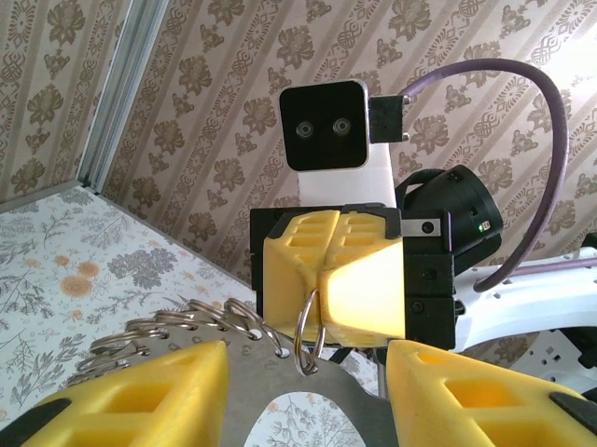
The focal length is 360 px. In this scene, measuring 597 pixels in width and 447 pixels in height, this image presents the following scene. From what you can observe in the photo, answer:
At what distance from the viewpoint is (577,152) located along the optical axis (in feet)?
2.024

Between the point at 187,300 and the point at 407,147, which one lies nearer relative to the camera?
the point at 187,300

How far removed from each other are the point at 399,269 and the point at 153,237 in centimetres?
66.8

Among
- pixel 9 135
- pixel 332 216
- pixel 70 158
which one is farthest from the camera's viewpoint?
pixel 70 158

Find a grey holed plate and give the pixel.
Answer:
(252, 382)

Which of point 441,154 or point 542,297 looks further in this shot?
point 441,154

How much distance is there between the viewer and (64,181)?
2.374ft

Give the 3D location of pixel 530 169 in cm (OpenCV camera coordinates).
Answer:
(40.5, -9.8, 63.8)

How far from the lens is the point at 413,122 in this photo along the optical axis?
64.2 cm

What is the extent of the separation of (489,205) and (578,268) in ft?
0.542

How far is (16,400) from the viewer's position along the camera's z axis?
377 mm

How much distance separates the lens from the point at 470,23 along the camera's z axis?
0.574 metres

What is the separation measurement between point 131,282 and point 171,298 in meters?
0.067

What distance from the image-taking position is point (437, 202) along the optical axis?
0.242 meters

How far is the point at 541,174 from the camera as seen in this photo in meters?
0.639

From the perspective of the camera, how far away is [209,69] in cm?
66.4

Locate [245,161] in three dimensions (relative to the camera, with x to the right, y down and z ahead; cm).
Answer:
(-11.0, -12.3, 71.7)

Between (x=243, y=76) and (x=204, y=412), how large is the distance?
2.186ft
